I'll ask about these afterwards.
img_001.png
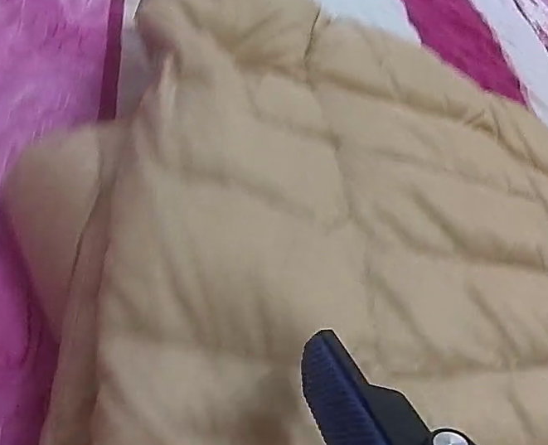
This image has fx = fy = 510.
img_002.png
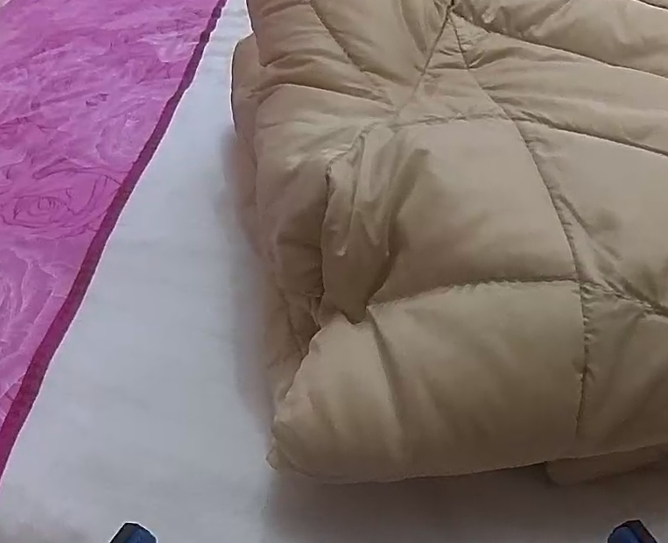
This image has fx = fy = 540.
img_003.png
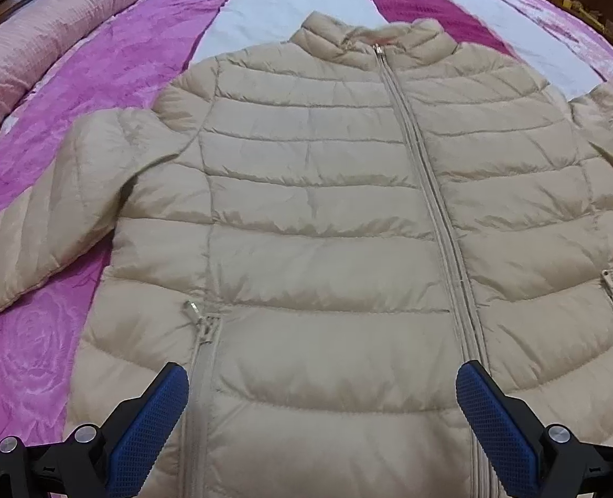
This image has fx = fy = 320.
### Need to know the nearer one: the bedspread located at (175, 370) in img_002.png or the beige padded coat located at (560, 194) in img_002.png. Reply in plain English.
The beige padded coat, by the look of it.

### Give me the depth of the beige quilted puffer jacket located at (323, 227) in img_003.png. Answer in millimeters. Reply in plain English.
Around 185 millimetres.

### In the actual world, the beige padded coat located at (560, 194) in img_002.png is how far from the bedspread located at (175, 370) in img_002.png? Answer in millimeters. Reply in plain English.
Straight line: 138 millimetres.

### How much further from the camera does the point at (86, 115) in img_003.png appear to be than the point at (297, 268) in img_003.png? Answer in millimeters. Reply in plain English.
My estimate is 78 millimetres.

